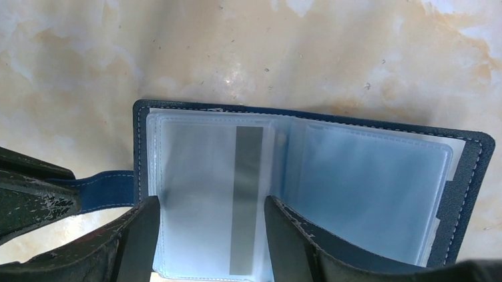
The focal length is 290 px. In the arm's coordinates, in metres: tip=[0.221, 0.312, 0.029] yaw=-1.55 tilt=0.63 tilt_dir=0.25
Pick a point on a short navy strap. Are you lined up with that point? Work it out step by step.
Short navy strap: at (106, 189)
Spot straight below the gripper: (212, 201)
Offset right in the image: about -0.052 m
Offset up in the image: about 0.007 m
Image right, in the arm's axes = (cos(yaw), sin(yaw)) = (cos(-1.55), sin(-1.55)) = (0.021, -1.000)
Image up, in the arm's axes = (-sin(yaw), cos(yaw)) = (1.000, 0.021)
Move = offset right * image right + offset up * image up = -0.052 * (0.021, -1.000) + 0.007 * (1.000, 0.021) = (0.006, 0.052) m
Target = tip + move = (0.221, 0.312) + (0.006, 0.052) = (0.227, 0.364) m
Length of the move = sqrt(0.006^2 + 0.052^2) = 0.052 m
Lined up (within 0.02 m)? 0.052 >= 0.02, so no
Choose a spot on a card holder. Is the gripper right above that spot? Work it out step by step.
Card holder: at (372, 178)
Spot straight below the gripper: (212, 201)
Offset right in the image: about 0.070 m
Offset up in the image: about 0.021 m
Image right, in the arm's axes = (cos(yaw), sin(yaw)) = (cos(-1.55), sin(-1.55)) = (0.021, -1.000)
Image up, in the arm's axes = (-sin(yaw), cos(yaw)) = (1.000, 0.021)
Move = offset right * image right + offset up * image up = 0.070 * (0.021, -1.000) + 0.021 * (1.000, 0.021) = (0.022, -0.070) m
Target = tip + move = (0.221, 0.312) + (0.022, -0.070) = (0.243, 0.242) m
Length of the move = sqrt(0.022^2 + (-0.070)^2) = 0.073 m
Lined up (within 0.02 m)? 0.073 >= 0.02, so no
